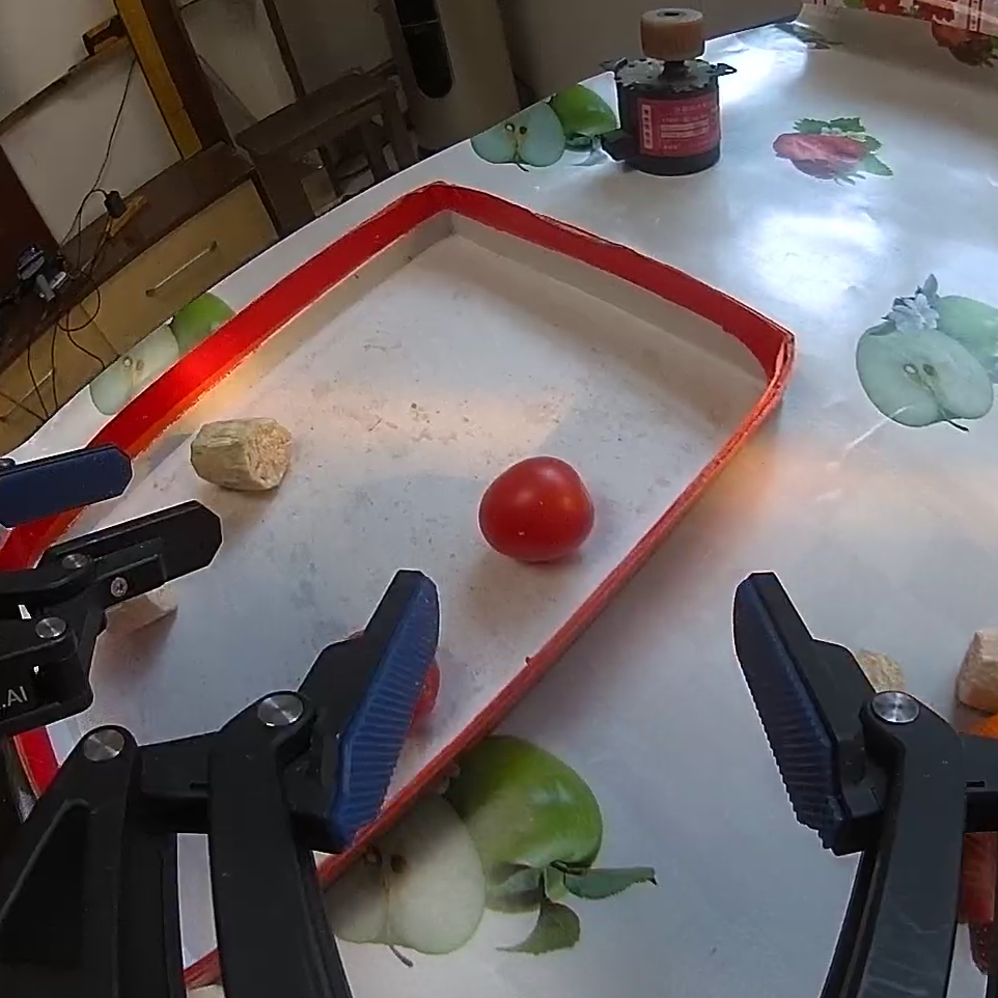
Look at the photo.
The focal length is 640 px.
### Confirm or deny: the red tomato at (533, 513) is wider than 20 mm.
yes

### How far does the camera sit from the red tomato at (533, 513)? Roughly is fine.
about 18 cm

